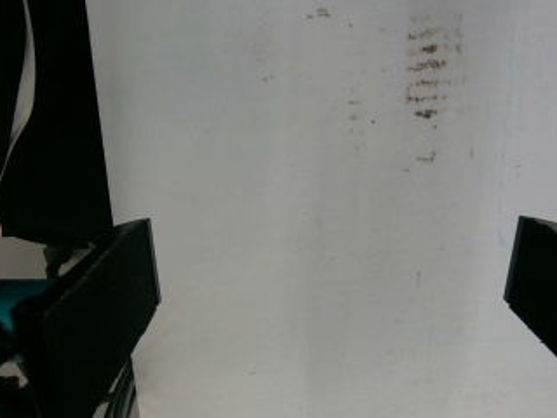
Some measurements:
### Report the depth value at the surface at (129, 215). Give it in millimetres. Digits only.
289

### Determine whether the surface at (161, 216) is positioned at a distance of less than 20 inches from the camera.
Yes

